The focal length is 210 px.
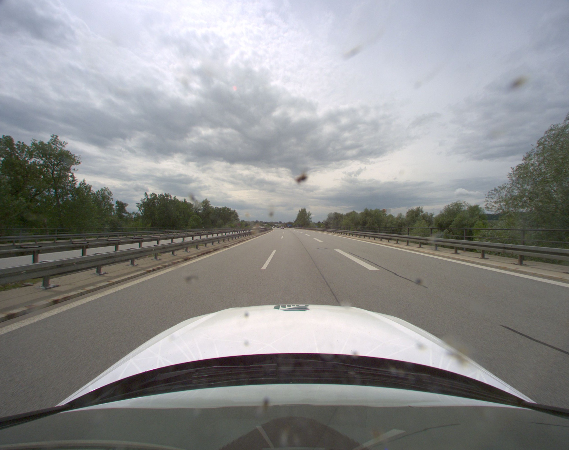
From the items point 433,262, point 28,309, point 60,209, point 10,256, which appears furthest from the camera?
point 60,209

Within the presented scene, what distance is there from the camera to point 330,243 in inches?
675

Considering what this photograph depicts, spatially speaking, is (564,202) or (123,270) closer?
(123,270)

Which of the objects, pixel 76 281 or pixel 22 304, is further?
pixel 76 281

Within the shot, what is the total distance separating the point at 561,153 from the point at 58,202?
6398cm

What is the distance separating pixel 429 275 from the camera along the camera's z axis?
607 cm

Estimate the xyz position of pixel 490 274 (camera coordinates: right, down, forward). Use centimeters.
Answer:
(564, 139, 594)

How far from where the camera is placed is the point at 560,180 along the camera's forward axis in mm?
9067

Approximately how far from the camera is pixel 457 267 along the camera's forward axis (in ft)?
22.8

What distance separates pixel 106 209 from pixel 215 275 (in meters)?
74.0

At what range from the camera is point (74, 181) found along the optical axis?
41660 millimetres

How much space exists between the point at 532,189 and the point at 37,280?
16.9m

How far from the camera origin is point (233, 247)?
1603 centimetres

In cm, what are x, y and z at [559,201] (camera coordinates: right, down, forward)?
(1016, -82, 799)

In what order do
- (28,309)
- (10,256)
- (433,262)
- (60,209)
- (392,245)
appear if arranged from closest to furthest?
(28,309)
(10,256)
(433,262)
(392,245)
(60,209)

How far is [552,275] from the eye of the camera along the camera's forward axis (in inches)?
214

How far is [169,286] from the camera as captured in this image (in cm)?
569

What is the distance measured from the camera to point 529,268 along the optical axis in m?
6.23

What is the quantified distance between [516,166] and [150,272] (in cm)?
1688

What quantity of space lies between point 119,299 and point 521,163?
1632 cm

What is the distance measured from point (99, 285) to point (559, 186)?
15.5m

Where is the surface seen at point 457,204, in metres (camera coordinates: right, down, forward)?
(40.37, -4.53, 50.96)

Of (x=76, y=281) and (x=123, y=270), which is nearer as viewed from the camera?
(x=76, y=281)
